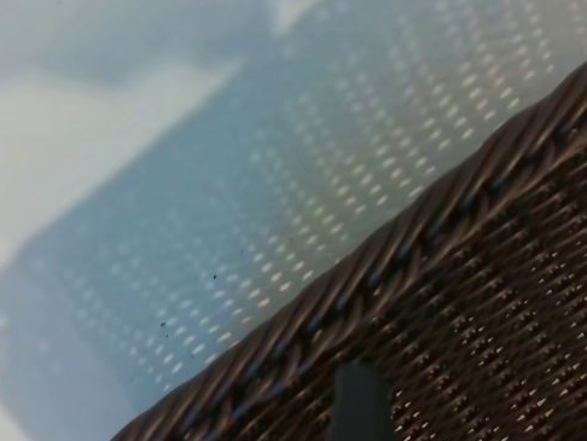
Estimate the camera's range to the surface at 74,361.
about 7.7 inches
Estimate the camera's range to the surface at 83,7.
about 7.2 inches
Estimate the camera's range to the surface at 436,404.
about 8.6 inches
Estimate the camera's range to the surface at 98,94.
about 7.3 inches
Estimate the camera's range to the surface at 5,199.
about 7.2 inches
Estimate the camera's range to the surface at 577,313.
about 8.8 inches
